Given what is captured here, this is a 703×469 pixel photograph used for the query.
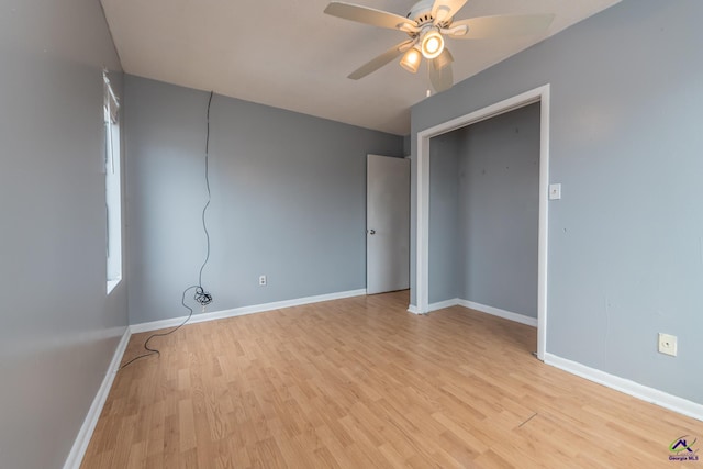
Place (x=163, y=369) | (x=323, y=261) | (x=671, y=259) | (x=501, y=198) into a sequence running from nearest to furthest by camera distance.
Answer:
(x=671, y=259) → (x=163, y=369) → (x=501, y=198) → (x=323, y=261)

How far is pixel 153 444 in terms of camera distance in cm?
137

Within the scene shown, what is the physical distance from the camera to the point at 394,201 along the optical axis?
436cm

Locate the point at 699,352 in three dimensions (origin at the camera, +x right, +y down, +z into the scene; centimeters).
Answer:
(189, 64, 153)

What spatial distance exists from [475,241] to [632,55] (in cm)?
213

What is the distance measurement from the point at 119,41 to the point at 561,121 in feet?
11.1

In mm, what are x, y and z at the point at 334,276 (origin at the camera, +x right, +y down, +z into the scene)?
(-237, 582, 3943)

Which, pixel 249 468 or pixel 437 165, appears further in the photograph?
pixel 437 165

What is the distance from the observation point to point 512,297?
3127mm

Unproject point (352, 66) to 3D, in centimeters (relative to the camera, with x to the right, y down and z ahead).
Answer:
(0, -149, 251)

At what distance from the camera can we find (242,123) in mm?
3229

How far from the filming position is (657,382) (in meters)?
1.66

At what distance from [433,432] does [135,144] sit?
3.37 m

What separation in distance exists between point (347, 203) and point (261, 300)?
1.72m

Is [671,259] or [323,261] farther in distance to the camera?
[323,261]

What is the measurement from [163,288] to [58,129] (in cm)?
207

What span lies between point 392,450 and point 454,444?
0.30m

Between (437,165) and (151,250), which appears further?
(437,165)

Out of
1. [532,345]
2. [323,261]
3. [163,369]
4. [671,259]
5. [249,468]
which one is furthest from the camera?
[323,261]

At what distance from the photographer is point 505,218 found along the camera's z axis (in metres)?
3.19

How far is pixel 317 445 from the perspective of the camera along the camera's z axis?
4.46 ft

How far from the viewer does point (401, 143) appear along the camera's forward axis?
15.1 ft

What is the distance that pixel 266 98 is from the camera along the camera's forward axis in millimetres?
3178
